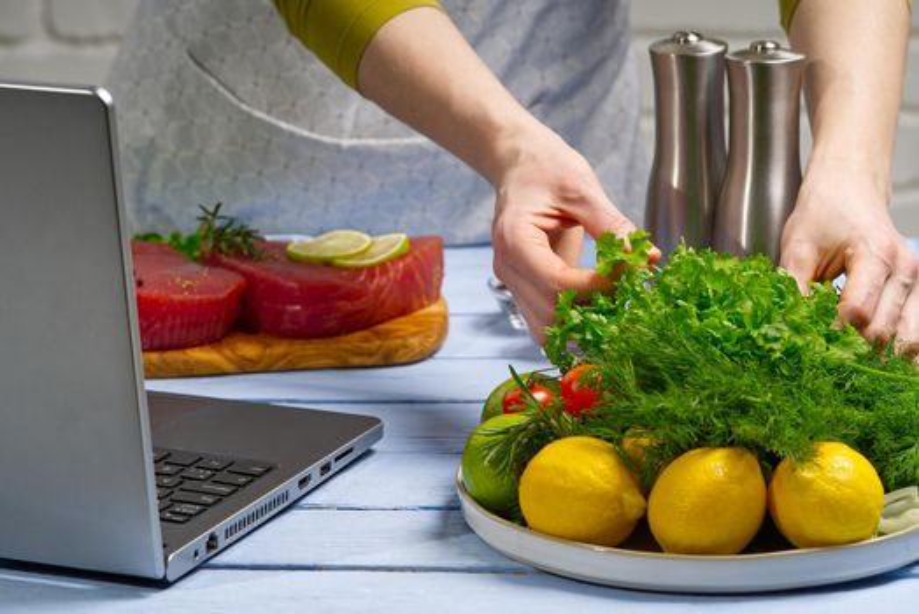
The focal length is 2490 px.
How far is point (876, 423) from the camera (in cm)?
159.2
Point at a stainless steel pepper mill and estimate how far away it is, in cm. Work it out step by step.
Position in the image: (686, 139)
Endpoints: (672, 249), (691, 32)
Apparent size = √((691 - 672)² + (249 - 32)²) = 218 px
Actual size ≈ 17.3 cm
Depth = focal length · actual size / apparent size = 2490 · 17.3 / 218 = 197.6 cm
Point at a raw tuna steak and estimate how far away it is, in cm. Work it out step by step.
Position in the image: (334, 290)
Endpoints: (244, 300), (442, 278)
Apparent size = √((442 - 244)² + (300 - 278)²) = 199 px
Actual size ≈ 17.0 cm
Depth = focal length · actual size / apparent size = 2490 · 17.0 / 199 = 212.7 cm
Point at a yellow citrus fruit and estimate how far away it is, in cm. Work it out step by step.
Position in the image: (581, 492)
Endpoints: (523, 472), (642, 514)
Apparent size = √((642 - 523)² + (514 - 472)²) = 126 px
Actual size ≈ 7.9 cm
Depth = focal length · actual size / apparent size = 2490 · 7.9 / 126 = 156.1 cm
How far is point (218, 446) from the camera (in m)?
1.752
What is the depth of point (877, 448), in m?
1.593
